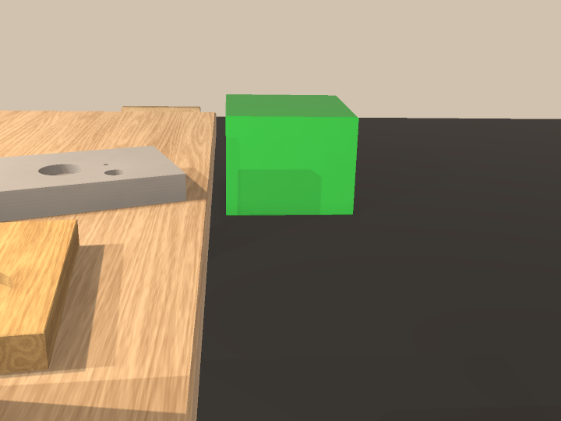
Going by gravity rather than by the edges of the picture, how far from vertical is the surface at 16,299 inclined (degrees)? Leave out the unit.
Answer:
90
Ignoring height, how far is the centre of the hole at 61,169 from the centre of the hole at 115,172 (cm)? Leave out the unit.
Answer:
4
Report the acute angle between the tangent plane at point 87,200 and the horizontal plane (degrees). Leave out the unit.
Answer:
90
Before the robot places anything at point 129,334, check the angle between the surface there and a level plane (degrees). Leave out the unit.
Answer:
0
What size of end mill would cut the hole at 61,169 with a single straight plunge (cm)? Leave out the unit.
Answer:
3
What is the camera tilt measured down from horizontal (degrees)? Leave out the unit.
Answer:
19
